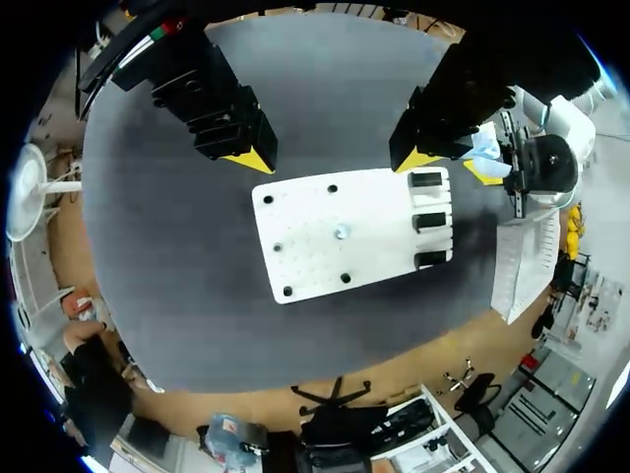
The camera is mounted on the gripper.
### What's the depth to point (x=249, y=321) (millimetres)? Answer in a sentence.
The depth at point (x=249, y=321) is 279 millimeters.

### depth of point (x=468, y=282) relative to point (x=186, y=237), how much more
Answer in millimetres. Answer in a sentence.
Taking point (x=186, y=237) as the reference, point (x=468, y=282) is farther away by 115 millimeters.

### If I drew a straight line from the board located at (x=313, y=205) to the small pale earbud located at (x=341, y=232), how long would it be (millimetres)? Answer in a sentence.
Between the board located at (x=313, y=205) and the small pale earbud located at (x=341, y=232), the distance is 49 millimeters.

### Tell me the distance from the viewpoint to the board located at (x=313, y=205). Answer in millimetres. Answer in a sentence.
Seen from the camera, the board located at (x=313, y=205) lies at a depth of 258 millimeters.

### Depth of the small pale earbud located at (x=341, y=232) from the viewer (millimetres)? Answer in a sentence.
The camera is separated from the small pale earbud located at (x=341, y=232) by 265 millimeters.

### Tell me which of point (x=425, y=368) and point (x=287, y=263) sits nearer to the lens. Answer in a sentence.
Comparing how far point (x=425, y=368) and point (x=287, y=263) are from the camera, the nearer is point (x=287, y=263).

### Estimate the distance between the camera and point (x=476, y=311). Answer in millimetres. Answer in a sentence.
Looking through the camera, point (x=476, y=311) is about 383 millimeters away.

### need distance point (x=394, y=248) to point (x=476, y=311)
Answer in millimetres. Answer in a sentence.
Point (x=394, y=248) and point (x=476, y=311) are 315 millimeters apart.

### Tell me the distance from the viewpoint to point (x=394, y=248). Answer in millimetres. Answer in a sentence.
From the viewpoint of this photo, point (x=394, y=248) is 292 millimeters away.

